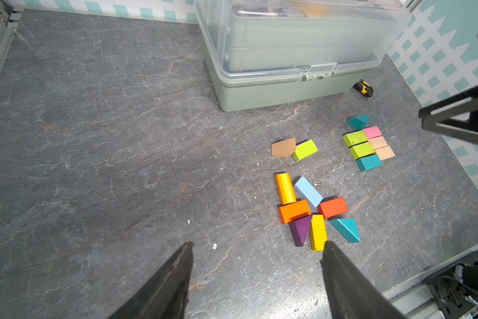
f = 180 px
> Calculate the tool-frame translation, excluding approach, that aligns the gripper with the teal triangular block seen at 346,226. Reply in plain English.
The sideways and vertical offset from the gripper's axis to the teal triangular block seen at 346,226 is 171 mm right and 182 mm down.
